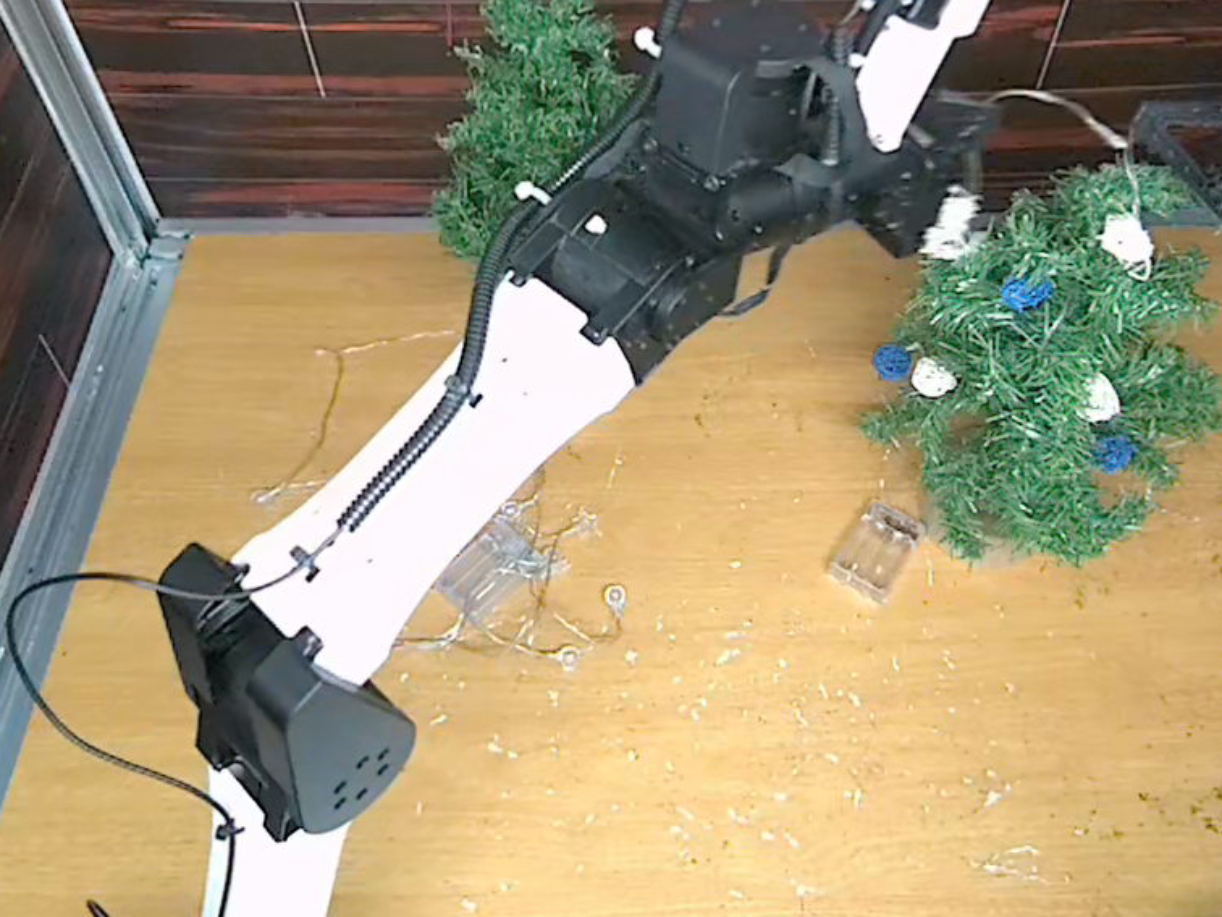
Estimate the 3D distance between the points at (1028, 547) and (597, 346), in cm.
48.5
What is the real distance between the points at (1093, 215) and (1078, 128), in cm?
10.6
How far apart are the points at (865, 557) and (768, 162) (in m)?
0.522
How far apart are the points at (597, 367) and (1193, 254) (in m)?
0.468
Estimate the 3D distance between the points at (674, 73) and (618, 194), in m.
0.067
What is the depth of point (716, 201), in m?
0.530
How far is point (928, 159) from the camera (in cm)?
57.6
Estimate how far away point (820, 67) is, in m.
0.509
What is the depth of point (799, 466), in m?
1.051
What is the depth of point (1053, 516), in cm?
83.9
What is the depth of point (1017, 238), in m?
0.738
